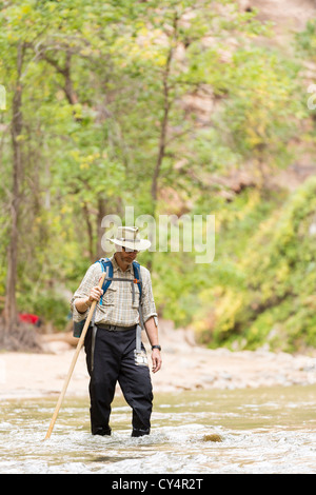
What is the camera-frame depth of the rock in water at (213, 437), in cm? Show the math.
Edge pixels: (203, 437), (222, 437)
Actual span across the line of sight ≈ 15.2 cm
Apparent span = 222 - 203 = 19 px
Focal length ≈ 1550 px
Distance from the camera = focal length · actual span / apparent span = 1550 · 15.2 / 19 = 1240.0 cm
